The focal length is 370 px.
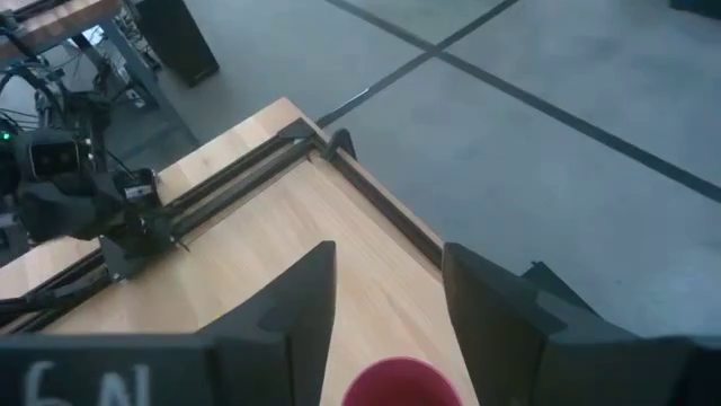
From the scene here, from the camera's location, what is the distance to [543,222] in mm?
1468

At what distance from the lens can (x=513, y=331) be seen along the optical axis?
70 millimetres

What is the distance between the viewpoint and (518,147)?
1.713 metres

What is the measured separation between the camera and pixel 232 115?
2.293 meters

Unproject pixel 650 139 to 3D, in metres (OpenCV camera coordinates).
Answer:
(1.275, -0.286, 1.610)

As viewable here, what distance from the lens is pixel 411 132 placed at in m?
1.889

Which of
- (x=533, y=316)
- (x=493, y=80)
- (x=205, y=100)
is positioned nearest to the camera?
(x=533, y=316)

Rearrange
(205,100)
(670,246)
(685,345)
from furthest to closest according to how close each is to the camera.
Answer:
(205,100) > (670,246) > (685,345)

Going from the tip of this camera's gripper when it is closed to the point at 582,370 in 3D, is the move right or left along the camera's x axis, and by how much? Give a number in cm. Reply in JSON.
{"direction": "right", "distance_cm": 2.1}

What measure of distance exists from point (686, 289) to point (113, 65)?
10.640 feet

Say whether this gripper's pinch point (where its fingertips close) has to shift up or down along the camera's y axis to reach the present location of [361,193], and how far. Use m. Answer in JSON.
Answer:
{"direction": "up", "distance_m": 0.038}

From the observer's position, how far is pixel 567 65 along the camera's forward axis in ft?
6.493

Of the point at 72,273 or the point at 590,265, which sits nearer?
the point at 72,273

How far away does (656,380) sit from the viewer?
1.63 inches

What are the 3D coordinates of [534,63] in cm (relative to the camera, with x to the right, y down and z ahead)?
(95.9, -77.8, 203.2)

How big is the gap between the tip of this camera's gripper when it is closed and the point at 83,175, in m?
0.464

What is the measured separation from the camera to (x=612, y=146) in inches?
64.08

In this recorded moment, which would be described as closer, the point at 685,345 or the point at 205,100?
the point at 685,345

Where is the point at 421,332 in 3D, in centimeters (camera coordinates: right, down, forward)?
(6.0, 12.7, 36.7)

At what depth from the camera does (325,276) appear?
8.7cm

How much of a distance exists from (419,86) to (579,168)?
0.947m

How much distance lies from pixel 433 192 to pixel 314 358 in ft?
5.246

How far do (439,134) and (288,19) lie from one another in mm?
1778

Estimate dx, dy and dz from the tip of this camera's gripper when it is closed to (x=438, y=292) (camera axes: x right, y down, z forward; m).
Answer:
(0.070, 0.074, 0.276)

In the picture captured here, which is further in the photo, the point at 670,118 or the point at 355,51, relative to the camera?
the point at 355,51

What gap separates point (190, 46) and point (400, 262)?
8.760 ft

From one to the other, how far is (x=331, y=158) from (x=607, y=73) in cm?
187.5
